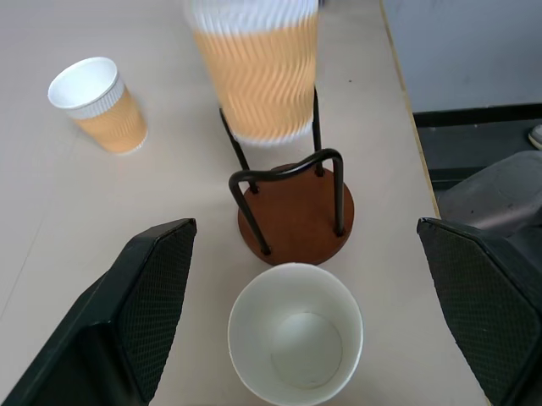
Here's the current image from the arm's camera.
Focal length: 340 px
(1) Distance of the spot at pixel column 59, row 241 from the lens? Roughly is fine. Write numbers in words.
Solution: three hundred thirty-four millimetres
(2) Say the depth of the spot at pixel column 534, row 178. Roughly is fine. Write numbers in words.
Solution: three hundred eighty-eight millimetres
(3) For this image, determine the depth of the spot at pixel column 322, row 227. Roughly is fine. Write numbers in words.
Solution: two hundred eighty-six millimetres
